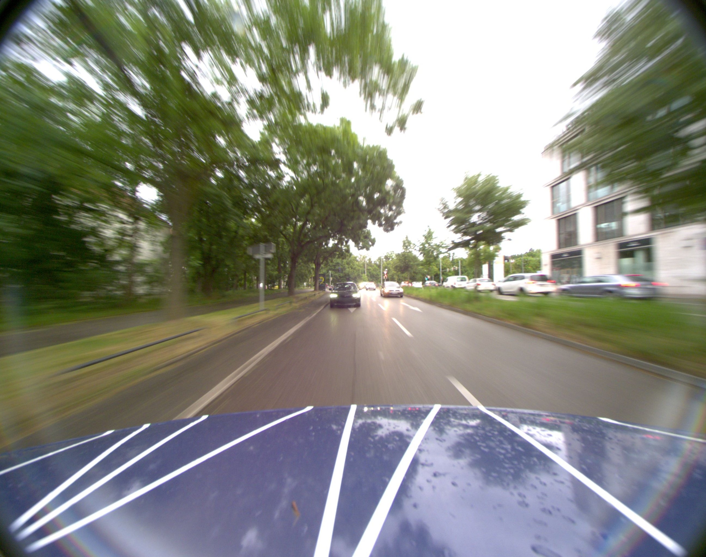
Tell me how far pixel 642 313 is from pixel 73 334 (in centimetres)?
1445

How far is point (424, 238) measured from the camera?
21.1 metres

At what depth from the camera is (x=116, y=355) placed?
15.5 feet

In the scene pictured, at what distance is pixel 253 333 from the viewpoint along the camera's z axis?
24.9 ft

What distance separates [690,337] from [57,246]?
17.5m

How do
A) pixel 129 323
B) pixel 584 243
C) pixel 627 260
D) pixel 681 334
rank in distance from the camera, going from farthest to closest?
pixel 584 243 > pixel 627 260 > pixel 129 323 > pixel 681 334

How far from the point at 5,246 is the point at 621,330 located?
15323 mm

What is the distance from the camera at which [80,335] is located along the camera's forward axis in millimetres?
6685

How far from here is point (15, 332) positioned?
21.5 feet

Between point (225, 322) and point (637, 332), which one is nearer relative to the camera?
point (637, 332)

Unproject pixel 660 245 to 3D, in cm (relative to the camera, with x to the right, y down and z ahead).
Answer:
(2198, -254, 1781)

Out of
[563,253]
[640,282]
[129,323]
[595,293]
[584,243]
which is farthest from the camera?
[563,253]

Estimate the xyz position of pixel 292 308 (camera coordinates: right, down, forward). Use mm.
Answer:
(-3356, 1463, 13469)

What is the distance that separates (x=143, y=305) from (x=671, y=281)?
3212 cm

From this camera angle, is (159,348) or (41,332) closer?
(159,348)

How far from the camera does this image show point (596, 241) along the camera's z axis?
2262 cm

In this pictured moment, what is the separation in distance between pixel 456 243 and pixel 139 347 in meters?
13.8

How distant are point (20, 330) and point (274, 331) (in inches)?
260

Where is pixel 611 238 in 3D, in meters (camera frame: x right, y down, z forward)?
(22.35, -3.73, 21.59)

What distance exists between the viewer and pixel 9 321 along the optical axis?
6952mm

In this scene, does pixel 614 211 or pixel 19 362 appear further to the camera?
pixel 614 211

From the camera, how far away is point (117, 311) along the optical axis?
10.2 meters

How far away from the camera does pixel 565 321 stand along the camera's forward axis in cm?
691
